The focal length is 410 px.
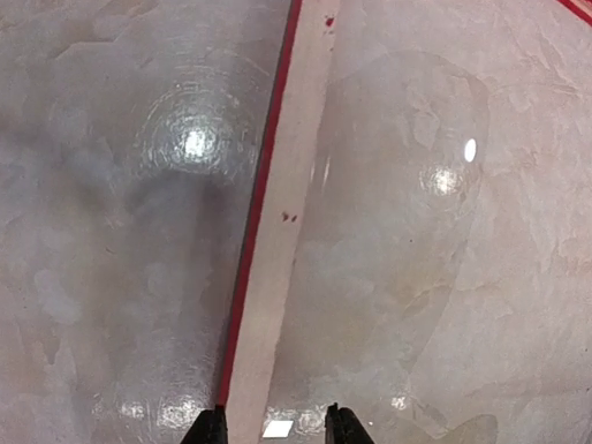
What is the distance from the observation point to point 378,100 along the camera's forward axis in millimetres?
173

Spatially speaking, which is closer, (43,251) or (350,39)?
(43,251)

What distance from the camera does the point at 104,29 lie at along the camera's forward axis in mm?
141

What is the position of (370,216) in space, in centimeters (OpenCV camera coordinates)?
(3.3, -0.3, 17.7)

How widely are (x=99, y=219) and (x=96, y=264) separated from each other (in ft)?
0.060

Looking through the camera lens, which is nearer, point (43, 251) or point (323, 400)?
point (43, 251)

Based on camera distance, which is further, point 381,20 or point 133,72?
point 381,20

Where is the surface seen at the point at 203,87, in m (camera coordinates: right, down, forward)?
(-0.037, -0.054, 0.154)

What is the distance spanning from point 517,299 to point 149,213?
0.650 ft

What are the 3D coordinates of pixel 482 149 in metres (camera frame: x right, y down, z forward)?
(0.095, -0.037, 0.190)

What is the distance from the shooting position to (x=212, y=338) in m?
0.165

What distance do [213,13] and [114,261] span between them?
11.0cm

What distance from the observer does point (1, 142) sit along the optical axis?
0.439 feet

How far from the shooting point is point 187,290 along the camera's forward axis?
0.160 m

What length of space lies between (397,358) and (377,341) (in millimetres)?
16

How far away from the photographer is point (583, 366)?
23.5 centimetres

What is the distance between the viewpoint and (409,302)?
187mm

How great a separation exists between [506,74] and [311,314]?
0.162 metres

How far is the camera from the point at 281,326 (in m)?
0.172

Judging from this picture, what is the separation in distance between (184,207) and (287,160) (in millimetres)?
46

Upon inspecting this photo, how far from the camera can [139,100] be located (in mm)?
148
